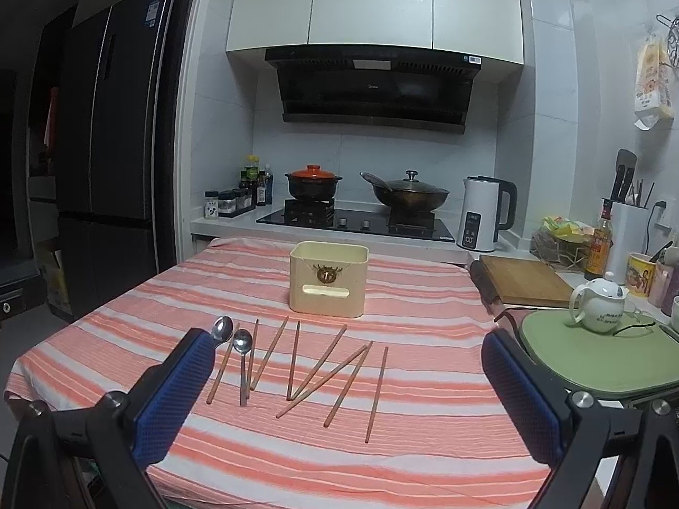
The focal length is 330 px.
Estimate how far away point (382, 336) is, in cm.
60.6
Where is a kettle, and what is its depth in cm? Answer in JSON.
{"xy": [479, 229], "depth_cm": 101.0}
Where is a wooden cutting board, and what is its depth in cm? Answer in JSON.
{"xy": [524, 282], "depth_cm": 70.4}
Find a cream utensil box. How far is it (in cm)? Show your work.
Pixel: (327, 272)
Opposite edges: (289, 275), (365, 282)
Size in the image = √((365 − 289)² + (282 − 275)²) = 76 px
Physical size ≈ 15.9 cm
Distance = focal length × physical size / size in the image = 330 × 15.9 / 76 = 69.0 cm
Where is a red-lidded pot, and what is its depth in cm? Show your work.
Pixel: (309, 184)
Opposite edges: (288, 182), (336, 183)
Size in the image = √((336 − 288)² + (183 − 182)²) = 48 px
Physical size ≈ 20.5 cm
Distance = focal length × physical size / size in the image = 330 × 20.5 / 48 = 140.9 cm
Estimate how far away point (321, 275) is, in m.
0.659
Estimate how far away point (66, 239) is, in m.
1.298
